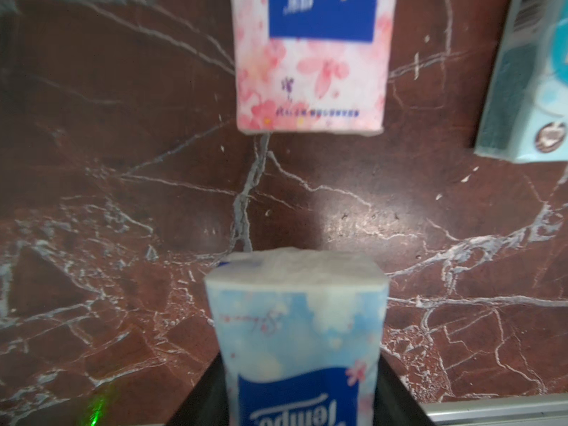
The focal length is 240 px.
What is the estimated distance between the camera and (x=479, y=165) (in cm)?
11.7

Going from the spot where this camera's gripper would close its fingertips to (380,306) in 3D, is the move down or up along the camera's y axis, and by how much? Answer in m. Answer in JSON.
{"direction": "up", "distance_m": 0.027}

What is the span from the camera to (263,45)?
0.074 metres

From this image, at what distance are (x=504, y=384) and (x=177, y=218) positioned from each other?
26.3 centimetres

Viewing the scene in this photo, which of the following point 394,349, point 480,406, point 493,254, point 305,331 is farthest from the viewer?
point 480,406

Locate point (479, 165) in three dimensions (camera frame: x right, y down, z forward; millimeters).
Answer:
(101, -23, 117)

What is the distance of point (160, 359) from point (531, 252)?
23.8cm

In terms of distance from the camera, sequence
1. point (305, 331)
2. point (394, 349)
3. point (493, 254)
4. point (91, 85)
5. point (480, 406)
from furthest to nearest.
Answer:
1. point (480, 406)
2. point (394, 349)
3. point (493, 254)
4. point (91, 85)
5. point (305, 331)

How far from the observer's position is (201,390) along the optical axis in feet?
0.223

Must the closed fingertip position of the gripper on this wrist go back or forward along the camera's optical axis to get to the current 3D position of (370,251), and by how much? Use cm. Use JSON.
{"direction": "forward", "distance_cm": 3.8}

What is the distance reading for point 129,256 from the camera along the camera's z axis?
13.2 cm

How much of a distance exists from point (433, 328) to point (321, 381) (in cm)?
13.3

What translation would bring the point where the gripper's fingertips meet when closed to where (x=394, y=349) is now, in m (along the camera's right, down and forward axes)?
(0.071, 0.038, 0.065)

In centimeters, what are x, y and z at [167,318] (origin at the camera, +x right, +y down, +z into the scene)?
(-6.9, 5.9, 14.6)

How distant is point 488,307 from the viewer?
14.9cm

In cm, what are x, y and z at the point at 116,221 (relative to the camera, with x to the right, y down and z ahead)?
(-8.3, 0.4, 12.4)

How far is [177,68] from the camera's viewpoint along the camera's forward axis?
0.101 m

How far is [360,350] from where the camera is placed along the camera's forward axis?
0.063m

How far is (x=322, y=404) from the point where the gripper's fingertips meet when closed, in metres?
0.032

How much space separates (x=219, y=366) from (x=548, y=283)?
0.202 m

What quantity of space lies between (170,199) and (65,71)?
0.199 feet

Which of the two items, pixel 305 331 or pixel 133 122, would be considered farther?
pixel 133 122

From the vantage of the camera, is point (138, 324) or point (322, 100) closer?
point (322, 100)

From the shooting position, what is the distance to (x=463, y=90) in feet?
0.342

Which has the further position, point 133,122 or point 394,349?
point 394,349

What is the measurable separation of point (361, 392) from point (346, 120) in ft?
0.258

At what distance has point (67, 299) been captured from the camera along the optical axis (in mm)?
140
